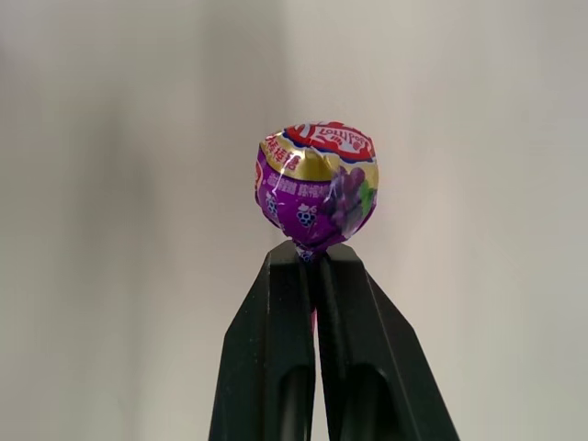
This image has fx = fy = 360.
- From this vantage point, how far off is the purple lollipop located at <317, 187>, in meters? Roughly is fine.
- ~0.07 m
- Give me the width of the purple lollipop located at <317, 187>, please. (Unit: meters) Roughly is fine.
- ~0.03 m
